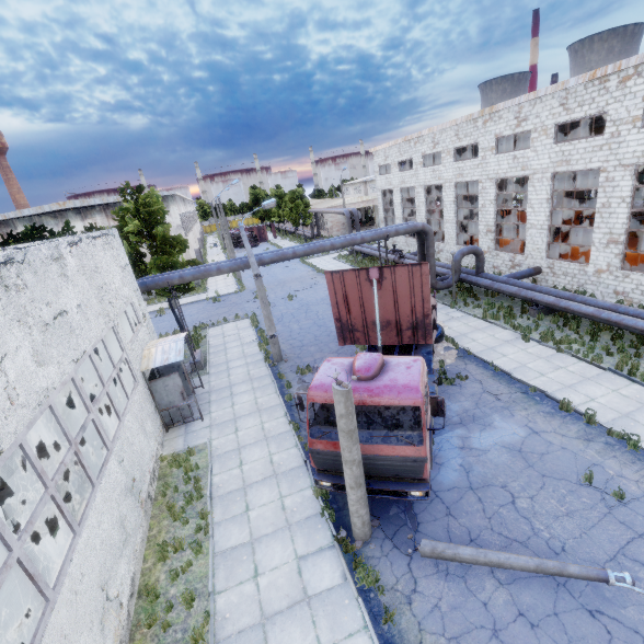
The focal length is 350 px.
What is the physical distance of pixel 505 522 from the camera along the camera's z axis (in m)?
8.37

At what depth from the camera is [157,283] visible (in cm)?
1771

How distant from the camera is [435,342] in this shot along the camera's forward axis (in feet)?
56.5

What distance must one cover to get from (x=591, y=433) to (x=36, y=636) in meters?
13.7

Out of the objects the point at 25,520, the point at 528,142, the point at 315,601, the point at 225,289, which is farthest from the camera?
the point at 225,289

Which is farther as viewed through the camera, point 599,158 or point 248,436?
point 599,158

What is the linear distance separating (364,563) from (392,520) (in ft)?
4.29

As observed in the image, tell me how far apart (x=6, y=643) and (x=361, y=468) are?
8.76 m

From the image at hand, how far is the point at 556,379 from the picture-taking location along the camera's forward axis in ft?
43.5

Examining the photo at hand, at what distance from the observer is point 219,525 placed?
9.78 metres

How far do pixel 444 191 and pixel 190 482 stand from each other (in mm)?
28909

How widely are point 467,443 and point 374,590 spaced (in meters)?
5.37

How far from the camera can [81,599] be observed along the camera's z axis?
6412 mm

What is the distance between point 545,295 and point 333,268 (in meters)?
22.9

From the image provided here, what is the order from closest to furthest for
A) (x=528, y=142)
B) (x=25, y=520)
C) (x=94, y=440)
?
(x=25, y=520), (x=94, y=440), (x=528, y=142)

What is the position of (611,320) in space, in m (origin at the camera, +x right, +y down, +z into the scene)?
(12.46, -0.06, 14.67)

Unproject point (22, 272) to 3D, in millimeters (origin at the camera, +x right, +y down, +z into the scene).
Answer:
(-6287, -1041, 7601)

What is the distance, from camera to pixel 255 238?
64.4 metres

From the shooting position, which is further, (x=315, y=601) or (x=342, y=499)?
(x=342, y=499)

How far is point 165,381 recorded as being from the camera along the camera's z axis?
1430cm

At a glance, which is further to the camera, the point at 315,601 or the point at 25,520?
the point at 315,601

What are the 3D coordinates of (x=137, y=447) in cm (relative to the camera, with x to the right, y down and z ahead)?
(-577, 394, 1110)

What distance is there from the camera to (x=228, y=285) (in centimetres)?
3869
